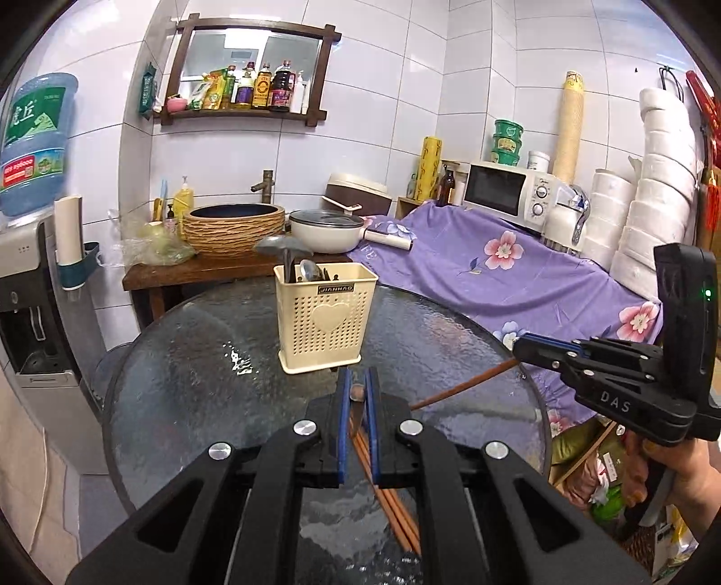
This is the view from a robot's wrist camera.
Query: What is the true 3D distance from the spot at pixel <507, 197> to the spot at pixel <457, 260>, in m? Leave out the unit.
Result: 0.375
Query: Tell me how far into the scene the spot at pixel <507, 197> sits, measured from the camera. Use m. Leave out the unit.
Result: 0.998
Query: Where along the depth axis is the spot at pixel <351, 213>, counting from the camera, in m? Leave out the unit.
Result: 1.037
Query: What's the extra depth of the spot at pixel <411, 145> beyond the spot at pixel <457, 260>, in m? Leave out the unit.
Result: 0.329
